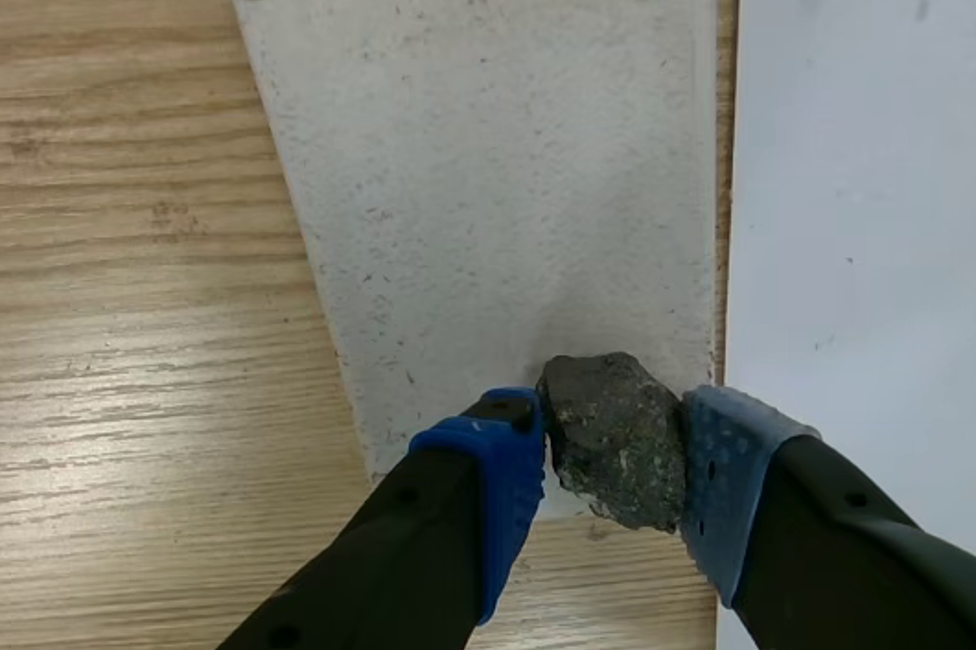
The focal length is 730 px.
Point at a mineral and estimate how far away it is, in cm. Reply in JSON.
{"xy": [612, 444], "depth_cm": 12.0}
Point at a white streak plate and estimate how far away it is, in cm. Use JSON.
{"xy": [505, 194], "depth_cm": 9.9}
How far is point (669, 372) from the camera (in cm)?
11.5
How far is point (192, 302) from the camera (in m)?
0.120
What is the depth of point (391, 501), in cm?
9.7
